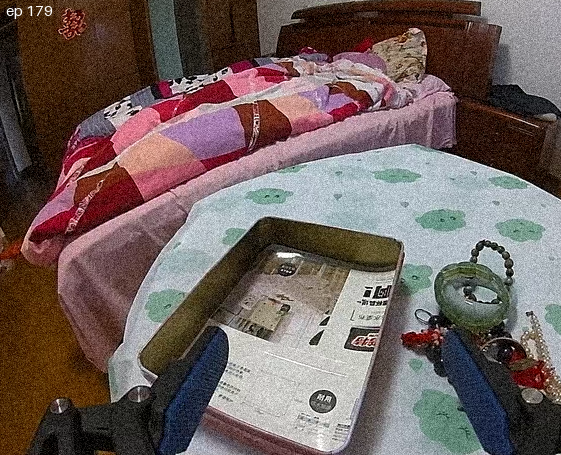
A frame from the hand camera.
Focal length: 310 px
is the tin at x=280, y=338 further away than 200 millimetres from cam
Yes
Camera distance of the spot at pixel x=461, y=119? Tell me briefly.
1408 millimetres from the camera.
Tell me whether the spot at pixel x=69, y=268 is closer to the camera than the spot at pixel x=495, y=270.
No
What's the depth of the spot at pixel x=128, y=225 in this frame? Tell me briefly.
About 770 millimetres.
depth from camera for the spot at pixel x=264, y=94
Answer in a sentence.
Its depth is about 1168 millimetres.
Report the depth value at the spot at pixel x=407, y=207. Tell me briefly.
About 373 millimetres from the camera.
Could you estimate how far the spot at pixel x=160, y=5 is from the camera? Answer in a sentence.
It's 2945 millimetres away.
